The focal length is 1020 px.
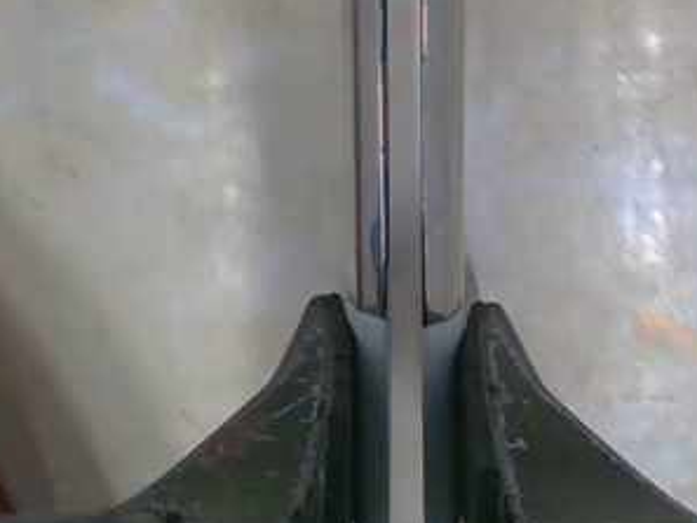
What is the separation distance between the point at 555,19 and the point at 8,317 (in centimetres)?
9.5

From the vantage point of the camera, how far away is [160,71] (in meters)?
0.150

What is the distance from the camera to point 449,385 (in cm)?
12.3

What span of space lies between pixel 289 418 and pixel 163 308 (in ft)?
0.217

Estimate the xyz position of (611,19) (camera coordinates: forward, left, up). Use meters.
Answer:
(0.144, -0.039, 0.036)

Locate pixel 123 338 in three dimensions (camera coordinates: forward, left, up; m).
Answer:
(0.163, 0.034, -0.012)

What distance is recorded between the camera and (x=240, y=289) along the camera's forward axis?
0.159 metres

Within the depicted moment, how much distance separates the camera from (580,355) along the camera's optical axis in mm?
160

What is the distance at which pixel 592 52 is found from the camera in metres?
0.146

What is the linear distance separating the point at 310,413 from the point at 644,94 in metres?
0.078

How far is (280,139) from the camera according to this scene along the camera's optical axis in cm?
15.2

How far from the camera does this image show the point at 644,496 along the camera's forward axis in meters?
0.080

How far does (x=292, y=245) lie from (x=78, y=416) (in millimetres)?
44

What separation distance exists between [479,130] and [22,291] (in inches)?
2.91

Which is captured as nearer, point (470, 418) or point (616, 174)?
point (470, 418)

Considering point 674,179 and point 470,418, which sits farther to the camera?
point 674,179

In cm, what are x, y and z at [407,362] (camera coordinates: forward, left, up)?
(12.8, -0.8, -1.2)

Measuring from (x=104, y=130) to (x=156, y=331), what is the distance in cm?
3.2

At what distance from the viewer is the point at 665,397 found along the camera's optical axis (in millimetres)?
162

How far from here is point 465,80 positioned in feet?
0.487
